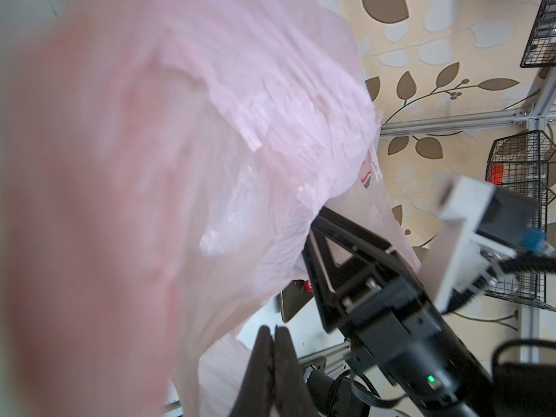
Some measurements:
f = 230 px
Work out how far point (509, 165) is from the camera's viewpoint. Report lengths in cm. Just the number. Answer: 59.6
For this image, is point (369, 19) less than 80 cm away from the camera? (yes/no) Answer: Yes
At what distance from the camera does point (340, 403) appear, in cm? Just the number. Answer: 43.1
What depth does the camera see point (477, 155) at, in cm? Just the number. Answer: 72.1
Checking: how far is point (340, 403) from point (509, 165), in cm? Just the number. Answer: 67.1
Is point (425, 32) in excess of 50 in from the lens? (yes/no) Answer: No
